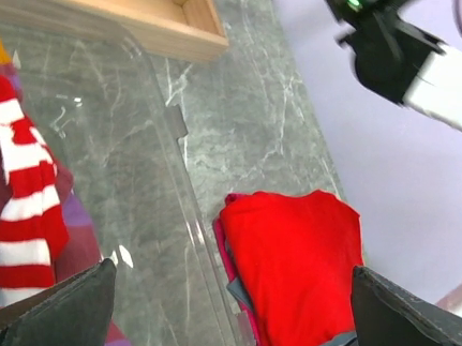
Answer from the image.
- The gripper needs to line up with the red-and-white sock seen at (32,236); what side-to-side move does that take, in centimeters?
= left: 14
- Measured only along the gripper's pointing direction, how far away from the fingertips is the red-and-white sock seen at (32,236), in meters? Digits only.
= 0.08
